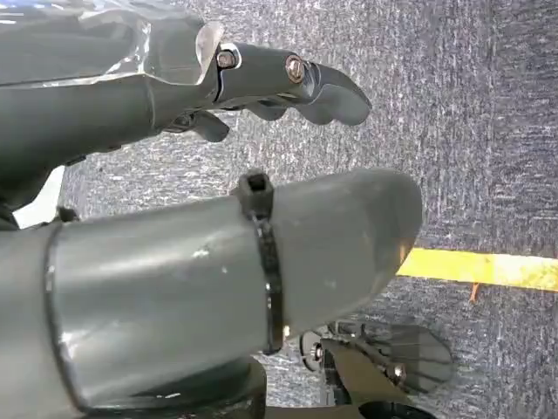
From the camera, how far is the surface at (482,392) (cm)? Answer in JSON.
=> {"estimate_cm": 53.1}
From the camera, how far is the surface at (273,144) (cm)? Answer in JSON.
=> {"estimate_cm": 75.9}
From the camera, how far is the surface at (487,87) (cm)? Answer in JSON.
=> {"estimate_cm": 58.8}
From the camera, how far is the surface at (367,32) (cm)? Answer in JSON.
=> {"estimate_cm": 69.9}
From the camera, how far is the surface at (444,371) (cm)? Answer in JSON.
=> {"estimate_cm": 54.8}
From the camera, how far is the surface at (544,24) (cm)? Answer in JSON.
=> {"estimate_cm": 56.7}
